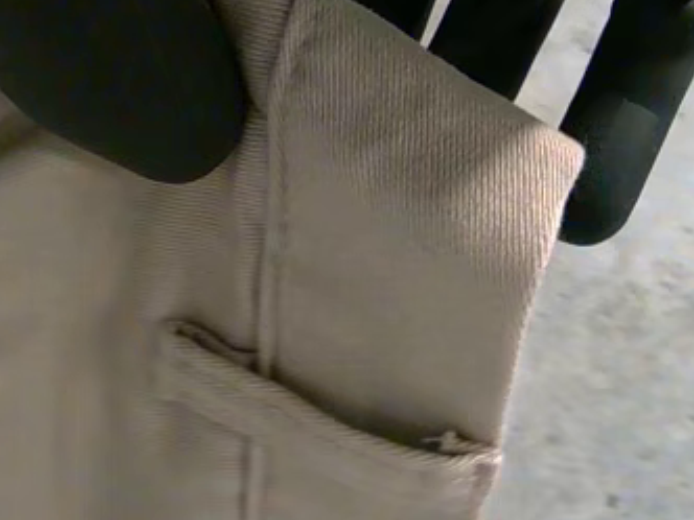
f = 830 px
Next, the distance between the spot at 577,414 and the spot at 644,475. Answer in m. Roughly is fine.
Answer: About 0.05 meters
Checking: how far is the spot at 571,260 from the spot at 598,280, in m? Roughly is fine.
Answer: About 0.02 meters
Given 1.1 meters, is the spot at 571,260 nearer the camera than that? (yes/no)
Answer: Yes
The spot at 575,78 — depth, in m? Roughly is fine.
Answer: About 0.55 meters
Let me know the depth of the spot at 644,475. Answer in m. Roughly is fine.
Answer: About 0.48 meters
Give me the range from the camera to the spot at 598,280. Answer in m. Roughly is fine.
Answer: About 0.51 meters
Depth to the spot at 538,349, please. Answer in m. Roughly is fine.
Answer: About 0.50 meters
